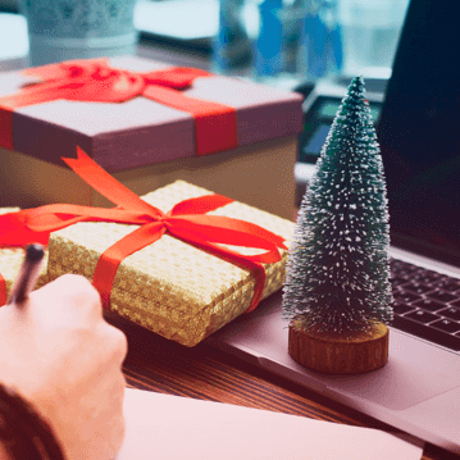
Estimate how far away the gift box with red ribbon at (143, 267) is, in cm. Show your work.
Edge pixels: (37, 208), (269, 294)
Real span: about 17.6 cm
Apparent span = sqrt((269 - 37)^2 + (294 - 208)^2) = 247 px
Focal length: about 880 px
Distance = focal length * real span / apparent span = 880 * 17.6 / 247 = 62.7 cm
